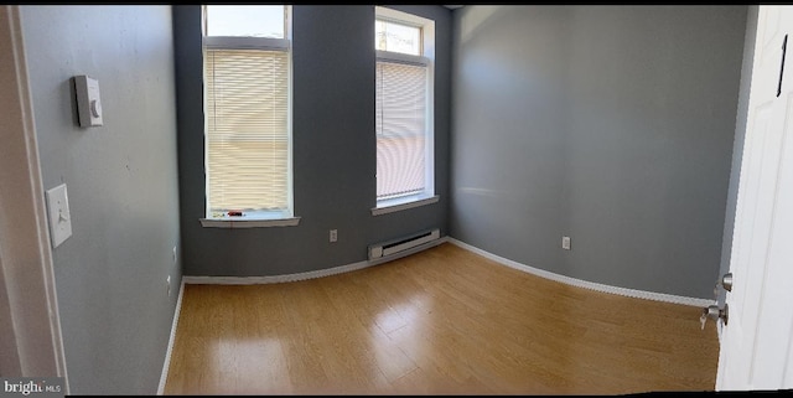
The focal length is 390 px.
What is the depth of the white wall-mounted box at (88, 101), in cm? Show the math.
Edges: (85, 75), (91, 127)
Physical span: about 9.9 cm
Span in pixels = sqrt((91 - 85)^2 + (127 - 75)^2) = 52 px
Distance from the camera = focal length * physical span / span in pixels = 390 * 9.9 / 52 = 74.2 cm
